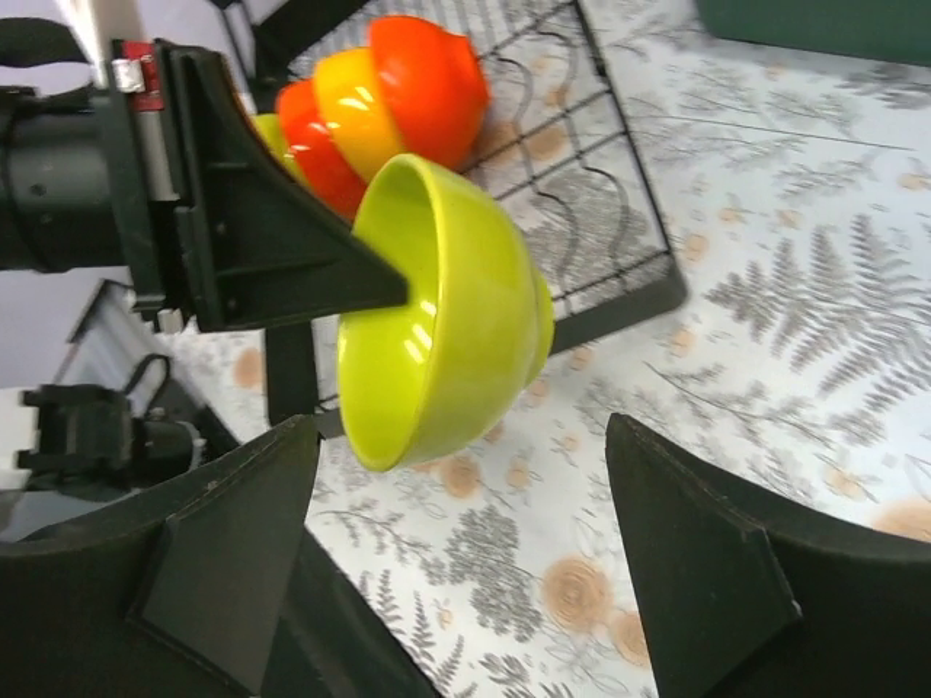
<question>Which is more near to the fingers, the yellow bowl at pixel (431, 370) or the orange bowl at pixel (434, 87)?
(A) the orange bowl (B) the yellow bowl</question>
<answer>B</answer>
